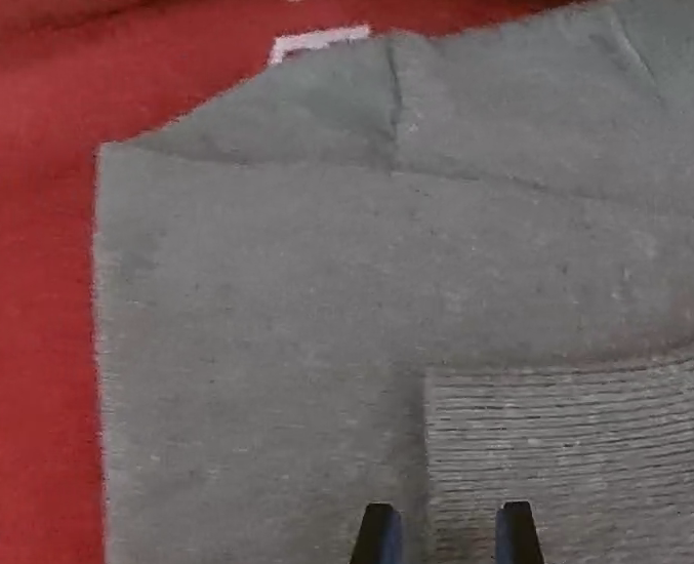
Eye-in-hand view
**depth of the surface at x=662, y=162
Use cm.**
17.1 centimetres.

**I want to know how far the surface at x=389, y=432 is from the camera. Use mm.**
154 millimetres.

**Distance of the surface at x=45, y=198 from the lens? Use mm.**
213 millimetres.

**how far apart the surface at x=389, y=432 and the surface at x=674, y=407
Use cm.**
7.3 centimetres.

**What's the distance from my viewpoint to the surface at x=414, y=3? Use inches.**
8.6 inches.

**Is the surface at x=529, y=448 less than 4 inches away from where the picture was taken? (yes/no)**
No.

